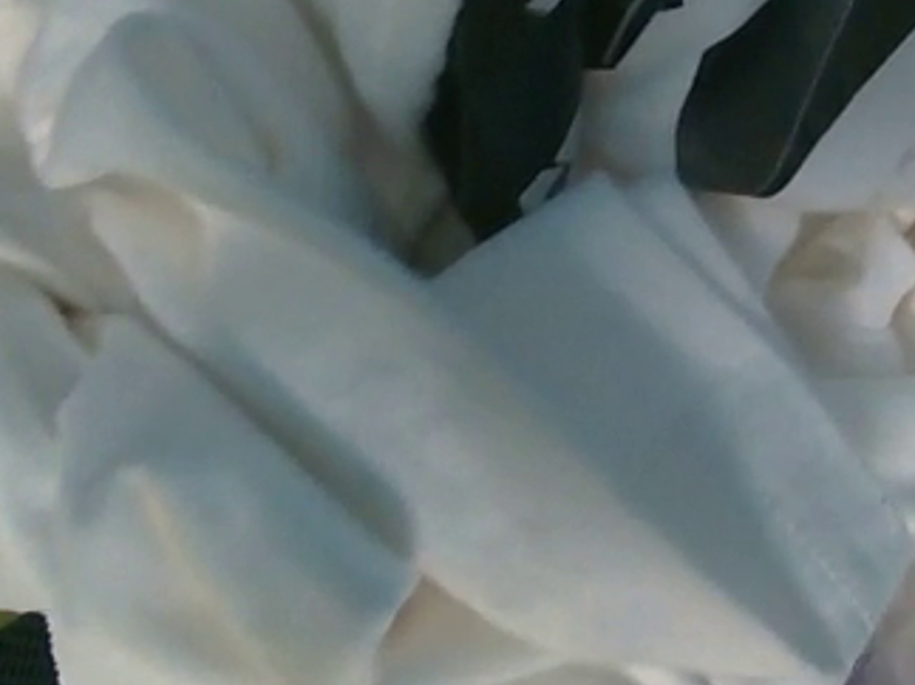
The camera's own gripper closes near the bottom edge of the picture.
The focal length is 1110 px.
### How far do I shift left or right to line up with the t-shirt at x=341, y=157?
Close to 1.0 in left.

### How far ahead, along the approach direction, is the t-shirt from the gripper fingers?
The t-shirt: 2.4 in.

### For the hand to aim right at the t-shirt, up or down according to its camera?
Up, in its own frame.

